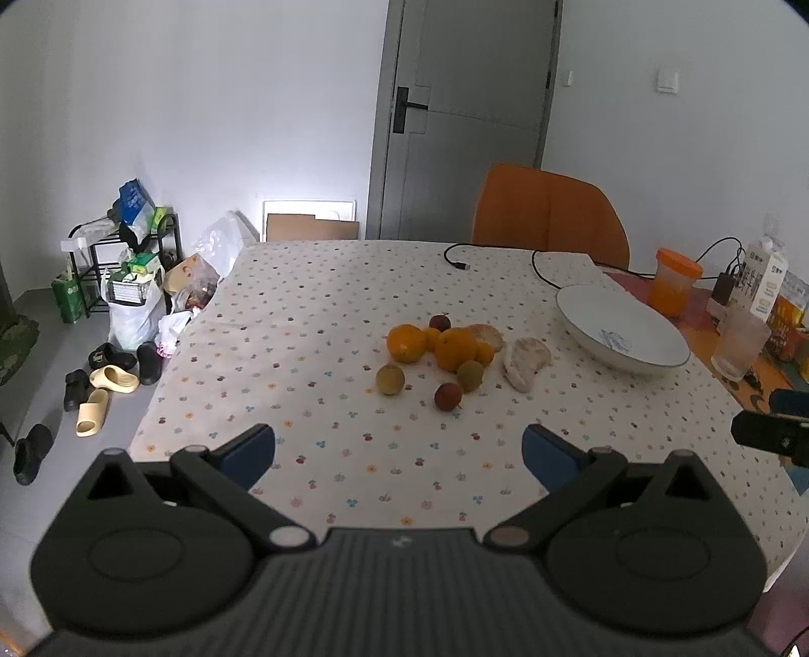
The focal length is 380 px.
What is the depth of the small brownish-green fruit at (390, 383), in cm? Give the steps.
True span ≈ 2.8 cm
Endpoints: (390, 364), (390, 395)
Span in the image = 395 − 364 = 31 px
Distance from the camera = focal length × true span ÷ span in the image = 380 × 2.8 ÷ 31 = 34.3 cm
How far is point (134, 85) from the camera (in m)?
1.190
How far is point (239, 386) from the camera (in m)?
0.324
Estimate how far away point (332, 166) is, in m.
1.673
